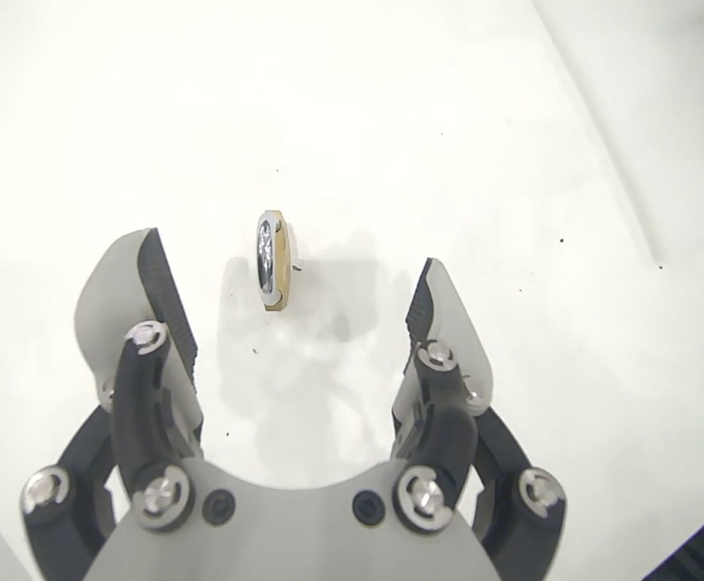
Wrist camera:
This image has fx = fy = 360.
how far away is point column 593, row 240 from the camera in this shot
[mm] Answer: Around 205 millimeters
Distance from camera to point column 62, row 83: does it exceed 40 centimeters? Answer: No
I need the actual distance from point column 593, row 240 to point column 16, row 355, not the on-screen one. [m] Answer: Around 0.329 meters
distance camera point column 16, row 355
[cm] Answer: Around 17.7 centimeters
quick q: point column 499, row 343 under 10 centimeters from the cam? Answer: No
